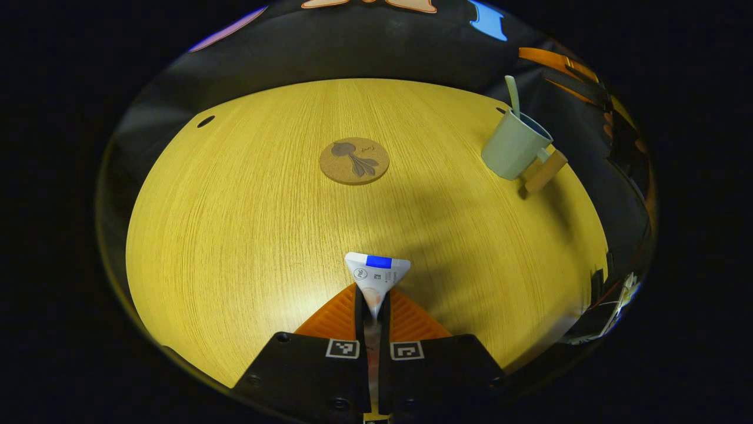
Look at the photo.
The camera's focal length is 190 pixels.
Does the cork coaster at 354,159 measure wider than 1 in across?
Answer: Yes.
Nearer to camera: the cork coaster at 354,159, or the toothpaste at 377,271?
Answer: The toothpaste.
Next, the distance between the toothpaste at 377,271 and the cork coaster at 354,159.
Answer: ~0.146 m.
